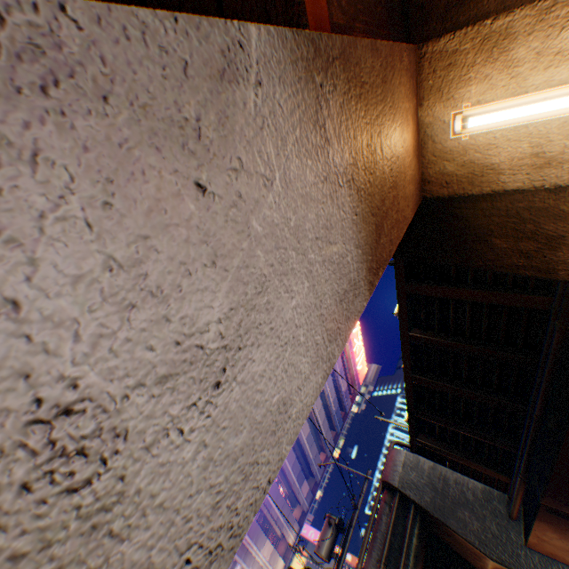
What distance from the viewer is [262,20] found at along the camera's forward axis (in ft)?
4.89

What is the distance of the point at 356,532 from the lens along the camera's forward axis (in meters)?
58.3

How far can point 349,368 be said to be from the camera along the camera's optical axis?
39156 mm

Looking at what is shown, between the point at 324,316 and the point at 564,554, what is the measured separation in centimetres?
1228

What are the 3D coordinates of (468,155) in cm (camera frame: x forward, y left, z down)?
(298, -193, -136)

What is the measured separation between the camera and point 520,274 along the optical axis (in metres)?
3.99

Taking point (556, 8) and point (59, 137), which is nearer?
point (59, 137)

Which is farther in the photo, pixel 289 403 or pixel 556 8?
pixel 556 8

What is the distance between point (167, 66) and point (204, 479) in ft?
3.66

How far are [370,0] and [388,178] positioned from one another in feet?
5.74

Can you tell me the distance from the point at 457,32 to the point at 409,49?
0.48 metres

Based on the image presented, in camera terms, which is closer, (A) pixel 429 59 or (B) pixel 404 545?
(A) pixel 429 59

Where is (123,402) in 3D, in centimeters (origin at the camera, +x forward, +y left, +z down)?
(64, 36, 26)

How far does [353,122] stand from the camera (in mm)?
1600

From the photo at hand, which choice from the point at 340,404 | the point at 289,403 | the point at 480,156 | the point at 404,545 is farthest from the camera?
the point at 340,404

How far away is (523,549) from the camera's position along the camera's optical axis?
832cm

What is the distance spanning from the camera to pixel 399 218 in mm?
2623

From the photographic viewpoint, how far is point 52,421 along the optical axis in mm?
531

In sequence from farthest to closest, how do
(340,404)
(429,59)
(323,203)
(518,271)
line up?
(340,404) → (518,271) → (429,59) → (323,203)

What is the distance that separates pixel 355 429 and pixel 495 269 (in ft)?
276

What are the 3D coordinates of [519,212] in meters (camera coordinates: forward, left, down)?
(3.64, -3.01, -0.92)

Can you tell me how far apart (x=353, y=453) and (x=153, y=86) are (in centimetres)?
8481

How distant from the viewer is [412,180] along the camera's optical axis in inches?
118
